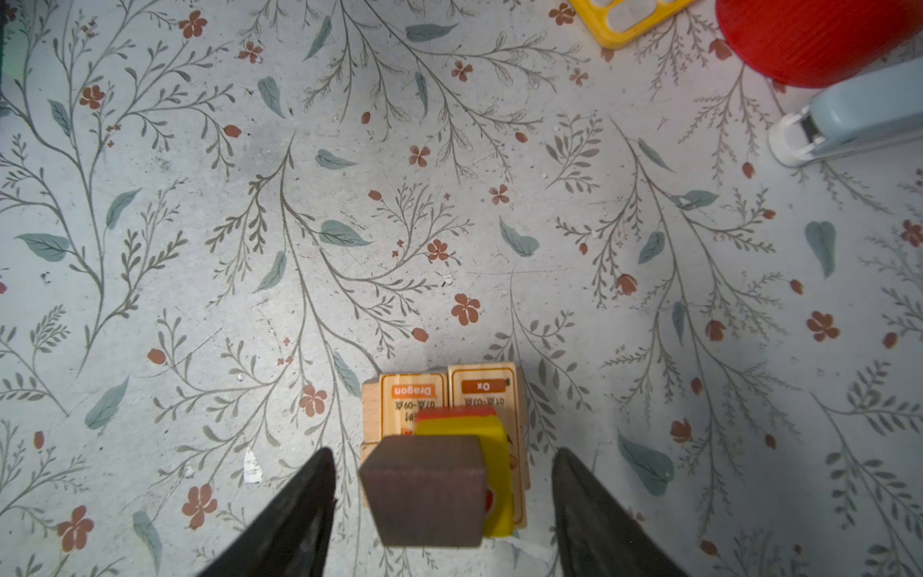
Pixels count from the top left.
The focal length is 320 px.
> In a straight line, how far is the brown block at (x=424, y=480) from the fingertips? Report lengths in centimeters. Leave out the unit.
2.0
